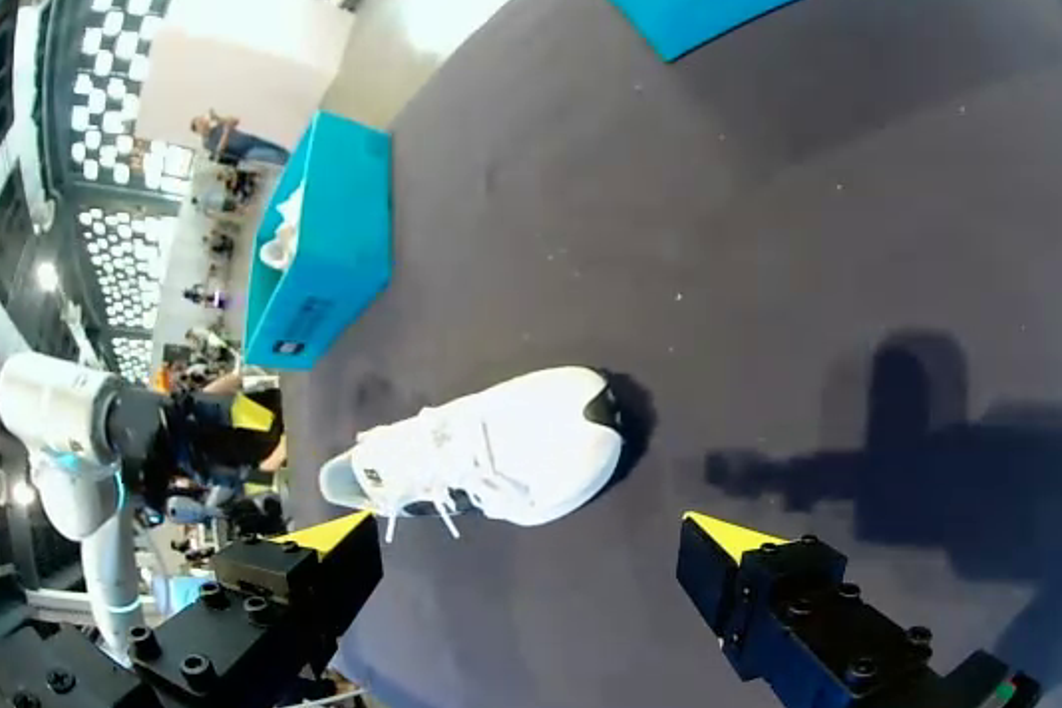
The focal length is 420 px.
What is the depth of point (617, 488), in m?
0.28
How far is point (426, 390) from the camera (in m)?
0.45
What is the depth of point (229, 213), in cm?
596.5
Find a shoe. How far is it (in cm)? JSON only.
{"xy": [524, 450], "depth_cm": 25.5}
